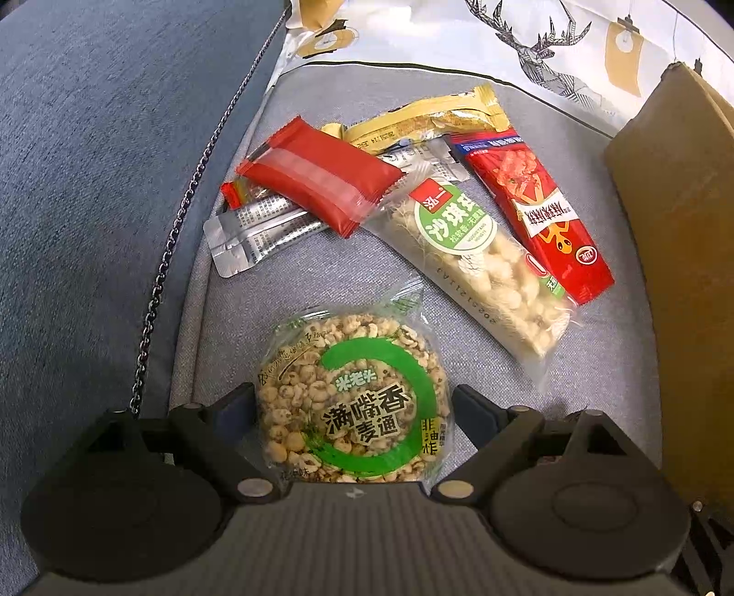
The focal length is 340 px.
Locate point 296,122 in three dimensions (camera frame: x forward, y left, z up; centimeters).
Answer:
(18.5, 3.7, 11.4)

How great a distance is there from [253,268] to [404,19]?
13.27 inches

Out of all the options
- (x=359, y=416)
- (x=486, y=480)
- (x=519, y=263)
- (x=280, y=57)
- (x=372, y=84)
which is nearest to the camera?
(x=486, y=480)

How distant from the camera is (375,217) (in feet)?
0.551

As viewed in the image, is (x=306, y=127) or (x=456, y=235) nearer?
(x=456, y=235)

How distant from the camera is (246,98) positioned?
8.01 inches

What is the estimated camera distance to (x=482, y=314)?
15.7 centimetres

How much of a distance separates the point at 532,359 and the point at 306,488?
5.21 inches

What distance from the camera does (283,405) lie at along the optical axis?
12.1 cm

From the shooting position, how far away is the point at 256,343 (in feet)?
0.537

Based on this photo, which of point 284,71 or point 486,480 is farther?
point 284,71

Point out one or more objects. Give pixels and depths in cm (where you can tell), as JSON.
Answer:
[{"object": "white nougat bar", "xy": [477, 257], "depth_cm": 15.5}, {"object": "grey cushion", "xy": [321, 275], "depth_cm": 17.7}, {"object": "yellow bar", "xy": [422, 119], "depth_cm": 17.6}, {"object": "metal chain", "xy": [180, 218]}, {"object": "red snack bag", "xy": [537, 206], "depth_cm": 19.3}, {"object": "green ring", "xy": [353, 404]}]

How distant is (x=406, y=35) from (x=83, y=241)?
1.090 ft

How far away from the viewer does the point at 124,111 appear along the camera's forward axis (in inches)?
3.46

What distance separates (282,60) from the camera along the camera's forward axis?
25.9 cm

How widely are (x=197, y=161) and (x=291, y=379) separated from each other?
0.413 ft

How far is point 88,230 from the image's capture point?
0.277 feet

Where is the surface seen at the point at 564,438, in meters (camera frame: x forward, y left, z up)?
(0.080, -0.060, -0.038)
